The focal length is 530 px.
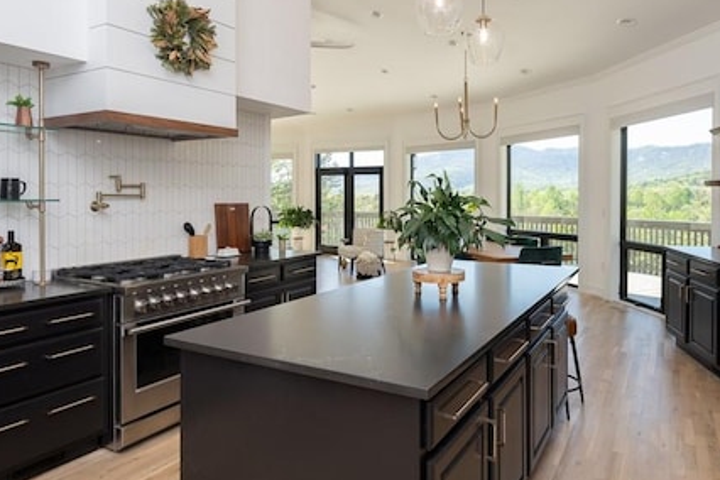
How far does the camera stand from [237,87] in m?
3.85

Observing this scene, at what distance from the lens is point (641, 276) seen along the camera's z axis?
21.8 feet

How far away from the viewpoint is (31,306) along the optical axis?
8.78 ft

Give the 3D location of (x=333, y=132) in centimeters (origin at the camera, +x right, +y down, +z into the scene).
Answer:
(-59, -248, 1218)

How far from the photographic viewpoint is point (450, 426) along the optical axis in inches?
63.4

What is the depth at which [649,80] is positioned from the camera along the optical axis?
6.12m

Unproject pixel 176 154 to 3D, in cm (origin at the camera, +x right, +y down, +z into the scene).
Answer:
(-137, -65, 405)

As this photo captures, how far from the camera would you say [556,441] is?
10.3ft

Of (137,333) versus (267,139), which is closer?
(137,333)

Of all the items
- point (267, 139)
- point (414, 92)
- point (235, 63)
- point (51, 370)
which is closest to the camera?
point (51, 370)

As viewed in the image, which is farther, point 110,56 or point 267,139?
point 267,139

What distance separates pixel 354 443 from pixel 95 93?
239 centimetres

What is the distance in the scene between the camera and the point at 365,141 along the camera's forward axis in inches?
457

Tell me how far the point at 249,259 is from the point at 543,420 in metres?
2.45

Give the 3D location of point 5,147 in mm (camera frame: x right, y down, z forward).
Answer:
(-1977, -523, 3056)

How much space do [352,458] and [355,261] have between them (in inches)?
309

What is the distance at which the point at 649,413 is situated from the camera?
11.6ft

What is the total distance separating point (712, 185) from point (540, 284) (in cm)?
295

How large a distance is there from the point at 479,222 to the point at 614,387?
230 cm

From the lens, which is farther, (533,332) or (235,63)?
(235,63)

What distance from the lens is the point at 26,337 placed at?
266cm

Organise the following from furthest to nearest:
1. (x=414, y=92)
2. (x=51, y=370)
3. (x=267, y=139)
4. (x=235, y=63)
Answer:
(x=414, y=92), (x=267, y=139), (x=235, y=63), (x=51, y=370)

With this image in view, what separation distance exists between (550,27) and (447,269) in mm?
3943
